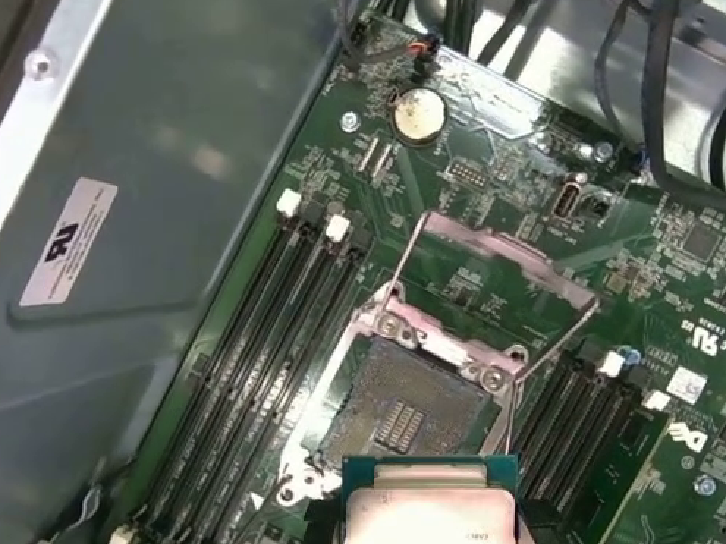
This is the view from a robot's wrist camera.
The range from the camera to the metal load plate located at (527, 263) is 22.9 cm.
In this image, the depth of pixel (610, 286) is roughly 22.5 cm.
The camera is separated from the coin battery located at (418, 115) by 22.8 cm.
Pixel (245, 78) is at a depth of 17.4 cm.
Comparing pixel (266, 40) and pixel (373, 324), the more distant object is pixel (373, 324).
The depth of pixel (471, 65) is 23.2 cm.
